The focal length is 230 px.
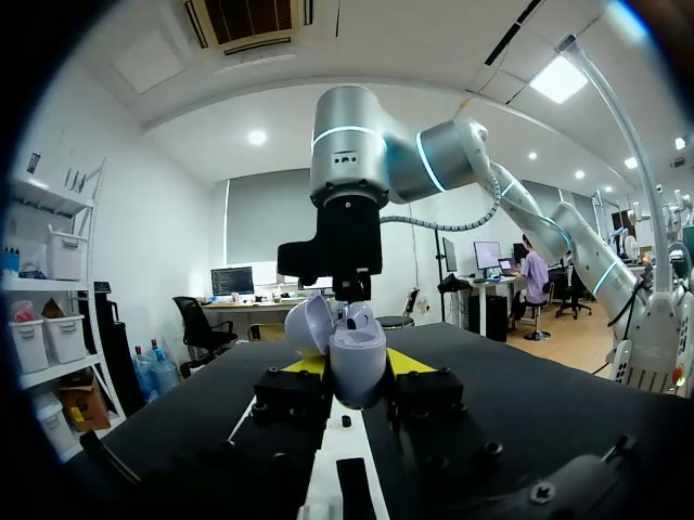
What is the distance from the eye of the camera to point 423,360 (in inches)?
16.31

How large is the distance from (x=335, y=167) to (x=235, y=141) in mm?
2471

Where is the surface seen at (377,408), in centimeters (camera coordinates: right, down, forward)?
(2.7, 19.3, 26.0)

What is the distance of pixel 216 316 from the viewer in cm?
244.6

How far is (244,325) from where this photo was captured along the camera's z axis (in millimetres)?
2483

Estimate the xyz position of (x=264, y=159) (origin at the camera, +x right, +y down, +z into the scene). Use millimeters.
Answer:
(-1174, -1310, 2477)

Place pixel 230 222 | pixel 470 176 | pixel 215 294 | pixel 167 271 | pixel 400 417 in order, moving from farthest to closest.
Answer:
pixel 230 222 > pixel 215 294 > pixel 167 271 > pixel 470 176 > pixel 400 417

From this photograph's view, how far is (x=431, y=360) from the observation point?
40.7 centimetres

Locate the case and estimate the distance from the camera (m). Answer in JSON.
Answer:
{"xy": [355, 355], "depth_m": 0.089}

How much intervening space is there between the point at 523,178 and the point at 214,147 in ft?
16.066

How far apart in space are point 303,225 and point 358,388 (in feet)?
9.542

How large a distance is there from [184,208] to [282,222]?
1334 mm

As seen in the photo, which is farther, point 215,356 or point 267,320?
point 267,320

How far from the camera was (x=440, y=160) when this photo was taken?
0.824 ft

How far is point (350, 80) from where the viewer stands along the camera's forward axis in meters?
1.388

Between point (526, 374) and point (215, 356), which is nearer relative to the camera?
point (526, 374)

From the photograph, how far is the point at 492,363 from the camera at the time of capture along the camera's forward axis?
0.330m

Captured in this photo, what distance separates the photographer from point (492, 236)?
2974 millimetres
